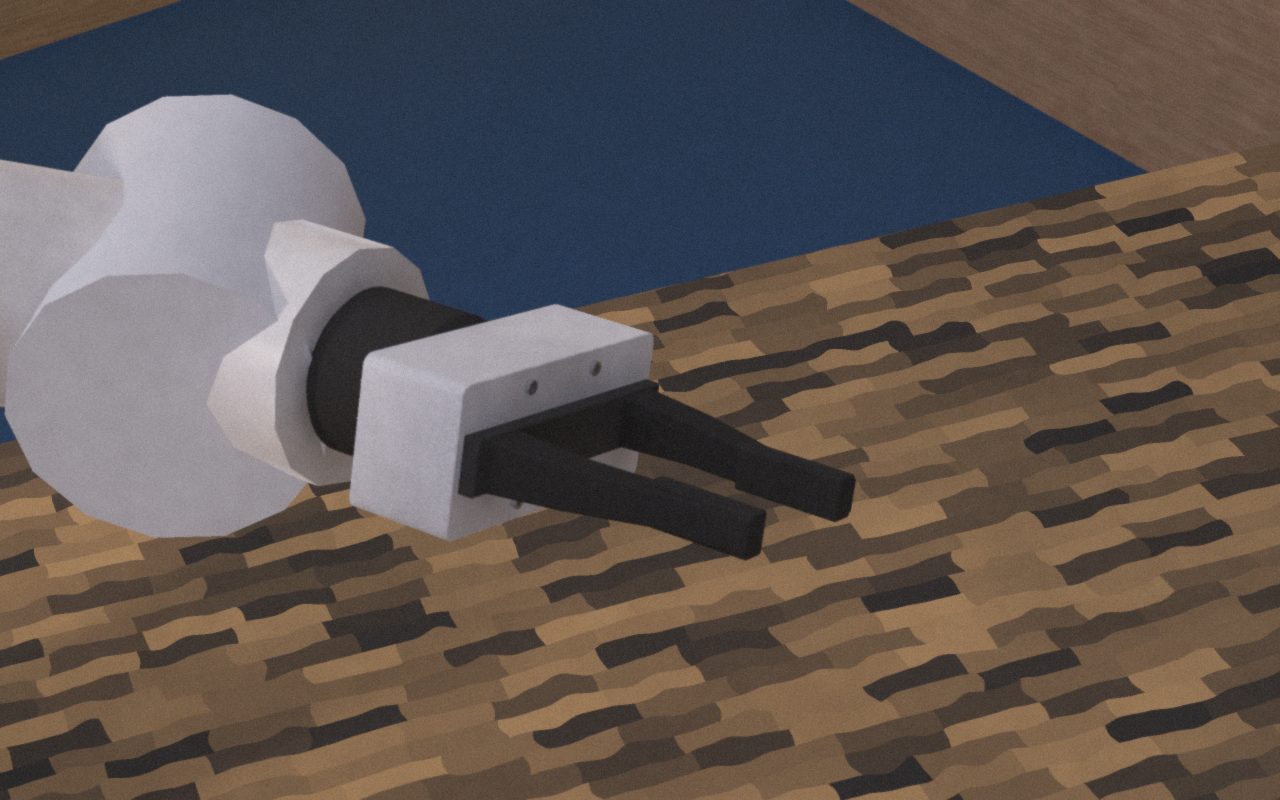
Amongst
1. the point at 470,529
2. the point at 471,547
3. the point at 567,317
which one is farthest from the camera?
the point at 471,547

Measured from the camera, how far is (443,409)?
2.706ft

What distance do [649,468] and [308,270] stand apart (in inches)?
15.28

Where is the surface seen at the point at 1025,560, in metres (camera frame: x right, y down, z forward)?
(0.162, 0.067, 1.186)

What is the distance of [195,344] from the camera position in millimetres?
881

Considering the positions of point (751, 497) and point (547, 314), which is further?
point (751, 497)

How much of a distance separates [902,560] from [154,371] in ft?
1.337

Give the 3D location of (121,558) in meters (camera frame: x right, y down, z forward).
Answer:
(-0.222, 0.068, 1.209)

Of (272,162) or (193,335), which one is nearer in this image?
(193,335)

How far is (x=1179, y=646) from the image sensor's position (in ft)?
3.732

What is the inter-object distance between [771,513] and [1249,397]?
232mm

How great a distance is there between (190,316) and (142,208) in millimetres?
47

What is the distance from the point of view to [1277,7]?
290.6cm

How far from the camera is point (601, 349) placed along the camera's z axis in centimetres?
87.7

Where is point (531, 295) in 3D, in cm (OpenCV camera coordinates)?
(-11.6, -11.1, 300.8)

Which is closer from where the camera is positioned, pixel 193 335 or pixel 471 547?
pixel 193 335

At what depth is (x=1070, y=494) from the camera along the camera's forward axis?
1.222 m

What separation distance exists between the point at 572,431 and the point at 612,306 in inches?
19.50

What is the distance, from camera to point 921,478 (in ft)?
4.054

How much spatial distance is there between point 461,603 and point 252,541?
10.3 centimetres

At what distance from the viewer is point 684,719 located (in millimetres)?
1112

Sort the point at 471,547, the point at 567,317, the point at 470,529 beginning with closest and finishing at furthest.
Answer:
the point at 470,529 < the point at 567,317 < the point at 471,547

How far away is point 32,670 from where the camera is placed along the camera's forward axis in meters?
1.150
